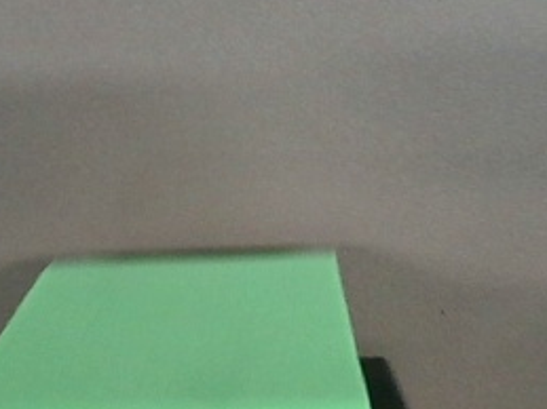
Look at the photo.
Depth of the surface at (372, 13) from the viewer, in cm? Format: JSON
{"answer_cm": 16.9}
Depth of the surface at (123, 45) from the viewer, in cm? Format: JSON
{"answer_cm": 17.0}
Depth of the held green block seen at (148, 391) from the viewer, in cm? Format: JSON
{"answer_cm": 12.5}
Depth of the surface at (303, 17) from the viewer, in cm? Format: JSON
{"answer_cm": 16.9}
